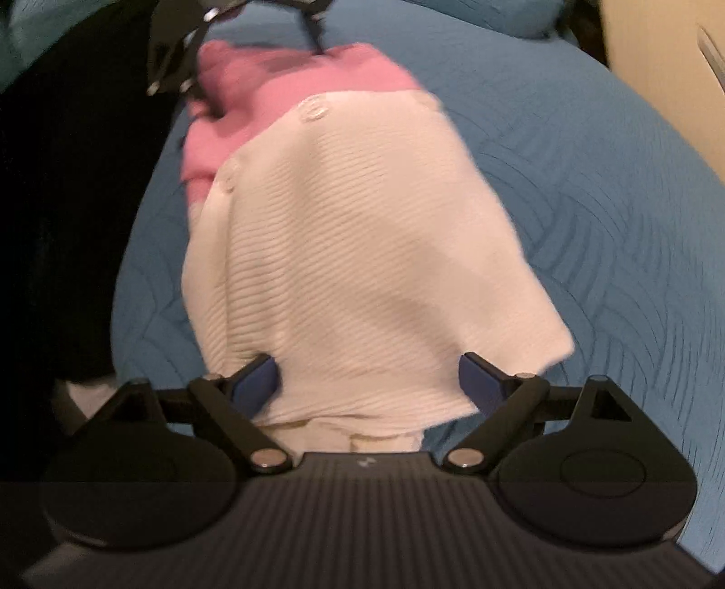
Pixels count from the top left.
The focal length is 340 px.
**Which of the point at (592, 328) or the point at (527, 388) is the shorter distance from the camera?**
the point at (527, 388)

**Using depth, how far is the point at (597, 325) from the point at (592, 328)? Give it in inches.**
0.4 inches

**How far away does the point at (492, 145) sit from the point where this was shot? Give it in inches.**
12.6 inches

